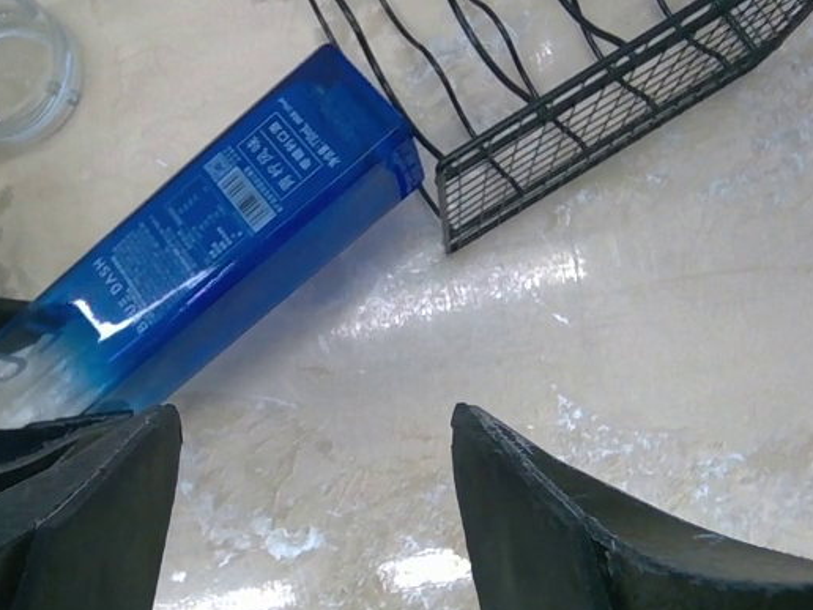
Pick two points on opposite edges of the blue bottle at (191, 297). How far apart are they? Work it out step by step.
Physical span ≈ 7.2 cm
Edge pixels: (125, 220), (230, 341)
Apparent span = √((230 - 125)² + (341 - 220)²) = 160 px
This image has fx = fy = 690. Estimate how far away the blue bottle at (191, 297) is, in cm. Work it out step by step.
Distance from the camera = focal length · physical span / apparent span = 690 · 7.2 / 160 = 31.1 cm
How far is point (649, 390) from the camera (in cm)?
36.8
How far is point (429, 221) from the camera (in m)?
0.396
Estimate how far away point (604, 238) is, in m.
0.377
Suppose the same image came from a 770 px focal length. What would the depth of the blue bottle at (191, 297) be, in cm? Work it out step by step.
Distance from the camera = focal length · physical span / apparent span = 770 · 7.2 / 160 = 34.6 cm
